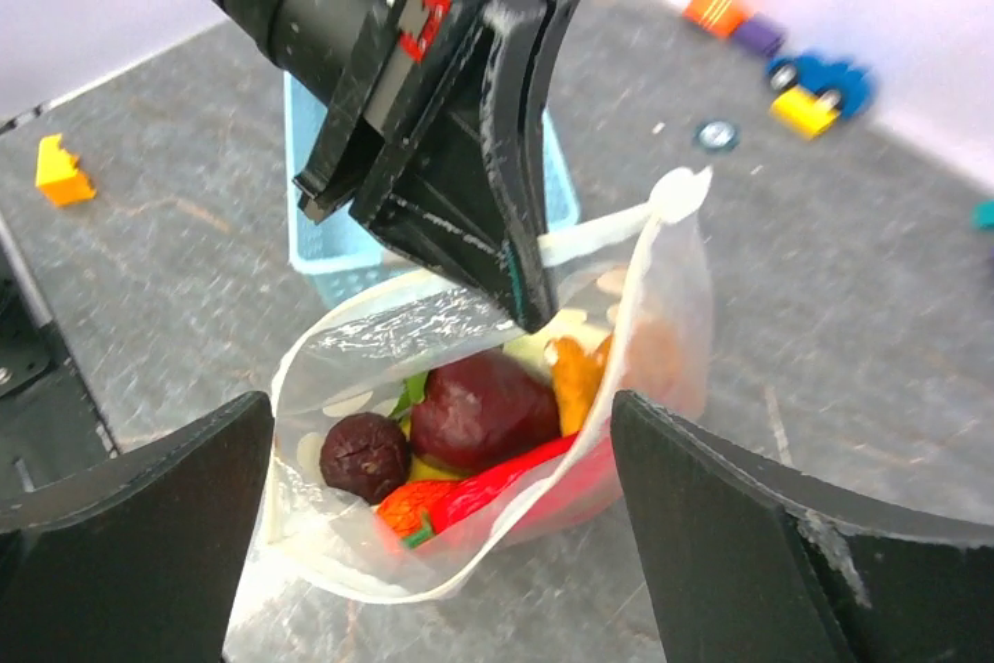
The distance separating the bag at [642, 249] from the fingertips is 8.7 cm.
